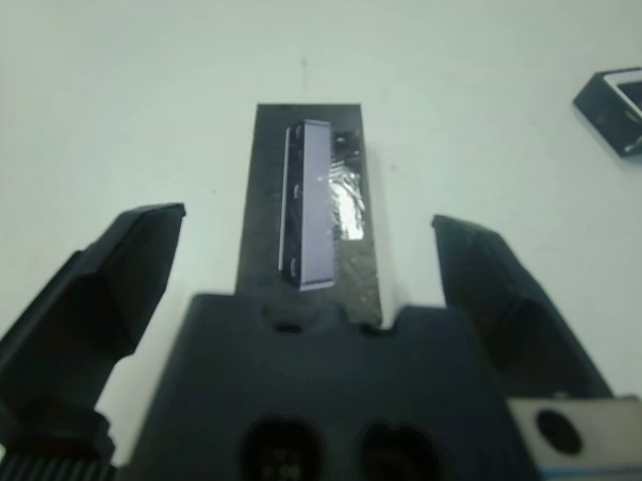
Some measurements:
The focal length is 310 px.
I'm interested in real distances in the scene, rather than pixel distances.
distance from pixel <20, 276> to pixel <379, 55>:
246 millimeters
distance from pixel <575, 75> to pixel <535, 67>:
27 millimeters
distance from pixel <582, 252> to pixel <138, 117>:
253 millimeters
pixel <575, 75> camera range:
215 millimeters
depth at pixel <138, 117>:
191 millimeters
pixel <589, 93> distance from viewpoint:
188 millimeters
